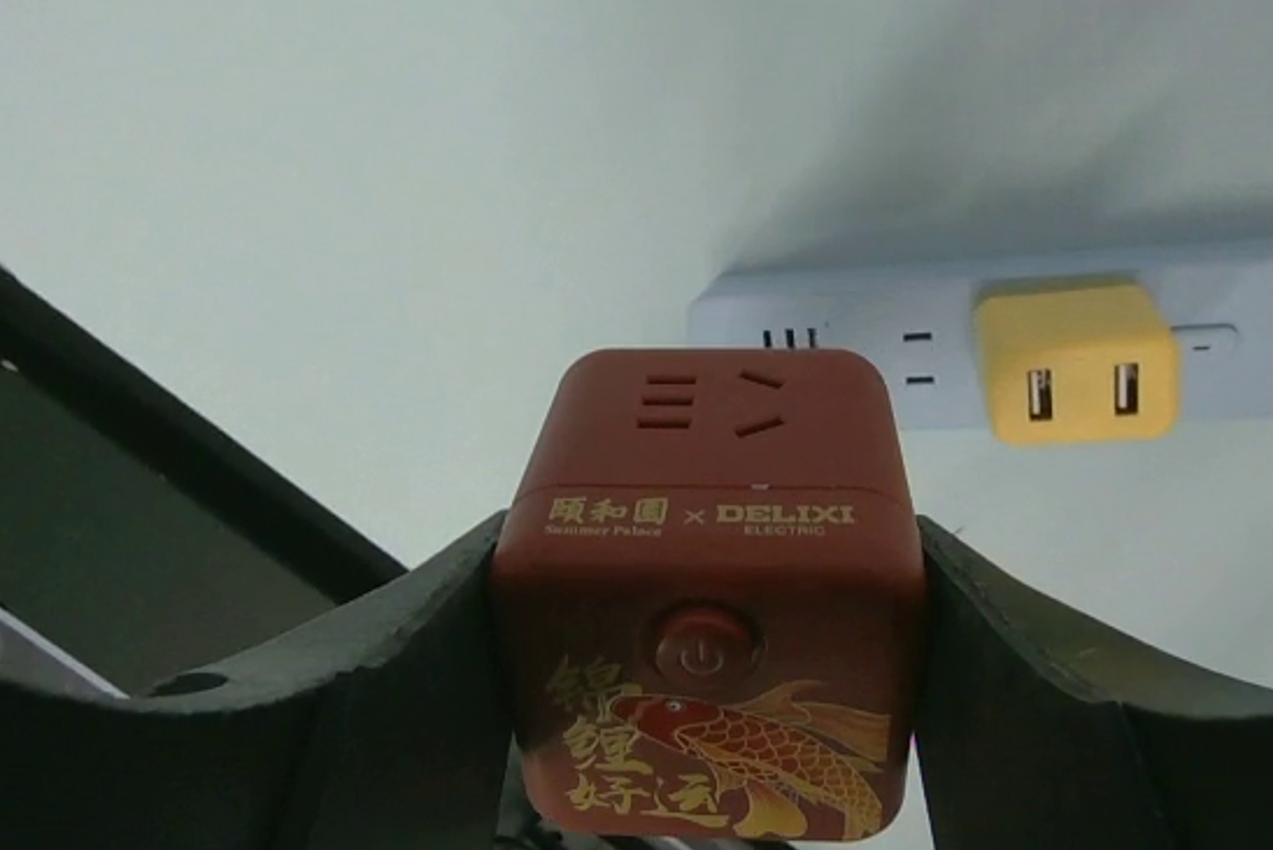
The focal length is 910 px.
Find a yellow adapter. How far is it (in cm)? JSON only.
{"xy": [1076, 362], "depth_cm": 19.1}
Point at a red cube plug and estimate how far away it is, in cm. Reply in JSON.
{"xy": [708, 529], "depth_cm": 11.3}
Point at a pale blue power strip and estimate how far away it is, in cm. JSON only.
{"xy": [871, 310], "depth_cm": 24.8}
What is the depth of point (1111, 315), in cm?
19.8
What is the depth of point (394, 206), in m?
0.290
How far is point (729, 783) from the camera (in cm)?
12.2
